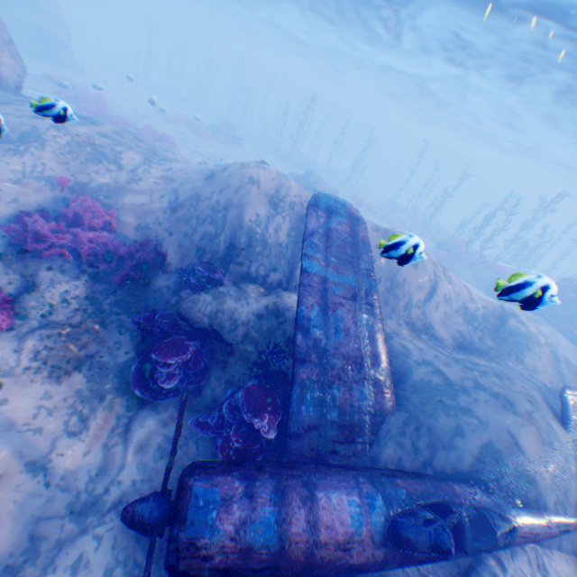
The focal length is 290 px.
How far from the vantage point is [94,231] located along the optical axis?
24.5 feet

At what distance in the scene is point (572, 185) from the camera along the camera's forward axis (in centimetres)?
4378

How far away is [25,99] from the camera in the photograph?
10992 mm

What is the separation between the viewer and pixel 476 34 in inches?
645

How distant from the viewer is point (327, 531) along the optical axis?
13.2 feet

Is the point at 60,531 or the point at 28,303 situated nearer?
the point at 60,531

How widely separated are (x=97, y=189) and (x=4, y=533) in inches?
320

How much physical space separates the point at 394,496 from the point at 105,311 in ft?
23.6

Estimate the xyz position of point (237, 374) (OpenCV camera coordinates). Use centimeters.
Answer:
(-115, 195, 652)

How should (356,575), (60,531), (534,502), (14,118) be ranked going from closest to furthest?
(60,531) → (356,575) → (534,502) → (14,118)

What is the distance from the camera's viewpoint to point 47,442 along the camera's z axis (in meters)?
4.79

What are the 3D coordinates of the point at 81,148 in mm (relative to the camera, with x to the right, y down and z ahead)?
(-6589, -4465, 9188)

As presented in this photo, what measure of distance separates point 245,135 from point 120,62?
40194 millimetres

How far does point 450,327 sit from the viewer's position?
9.56 metres

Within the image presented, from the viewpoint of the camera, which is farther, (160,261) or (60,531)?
(160,261)

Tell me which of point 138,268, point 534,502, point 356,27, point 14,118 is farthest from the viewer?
point 356,27

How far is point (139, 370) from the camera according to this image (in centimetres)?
621

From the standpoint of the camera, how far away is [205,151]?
77.7 feet

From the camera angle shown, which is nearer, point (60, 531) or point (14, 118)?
point (60, 531)

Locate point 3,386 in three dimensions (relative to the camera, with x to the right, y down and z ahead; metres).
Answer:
(-5.01, 1.72, 5.07)

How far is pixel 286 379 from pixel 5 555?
4.65 meters

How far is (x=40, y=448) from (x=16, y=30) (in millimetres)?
40064

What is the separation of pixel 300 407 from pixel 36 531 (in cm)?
421
